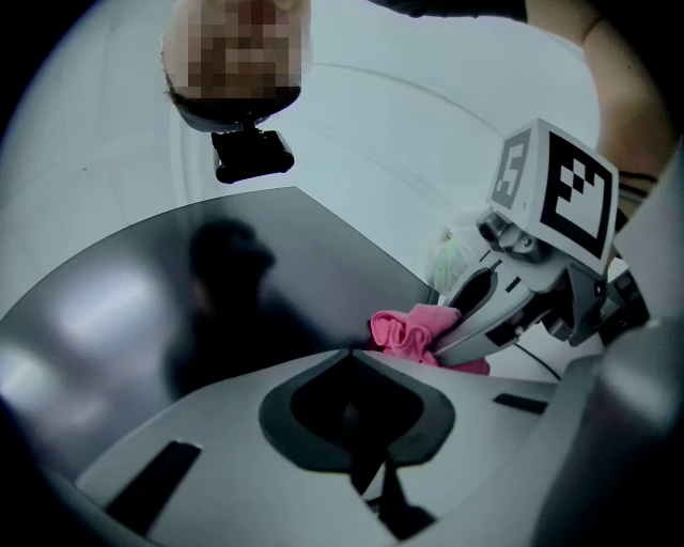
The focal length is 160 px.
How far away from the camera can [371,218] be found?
693 mm

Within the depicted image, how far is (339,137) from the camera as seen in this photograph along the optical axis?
575 mm

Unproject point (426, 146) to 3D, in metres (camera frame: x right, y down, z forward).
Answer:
(0.279, -0.436, 0.433)

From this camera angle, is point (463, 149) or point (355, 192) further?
point (355, 192)

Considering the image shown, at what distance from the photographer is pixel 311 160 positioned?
70.8 centimetres

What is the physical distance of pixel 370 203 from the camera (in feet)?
2.167

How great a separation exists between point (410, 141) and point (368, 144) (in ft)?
0.557

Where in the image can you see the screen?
[192,299]

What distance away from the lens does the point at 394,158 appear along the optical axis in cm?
51.3

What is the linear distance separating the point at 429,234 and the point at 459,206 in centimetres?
15.3

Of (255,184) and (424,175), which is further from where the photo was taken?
(255,184)

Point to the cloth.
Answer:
[412,329]

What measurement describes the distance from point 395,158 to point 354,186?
21.5cm

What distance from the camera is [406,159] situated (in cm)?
49.4

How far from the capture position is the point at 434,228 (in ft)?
1.842

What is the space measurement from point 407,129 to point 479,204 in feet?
1.176

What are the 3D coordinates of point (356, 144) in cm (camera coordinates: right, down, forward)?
(4.6, -53.1, 55.8)

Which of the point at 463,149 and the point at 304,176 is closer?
the point at 463,149

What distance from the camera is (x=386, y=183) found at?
58.1cm
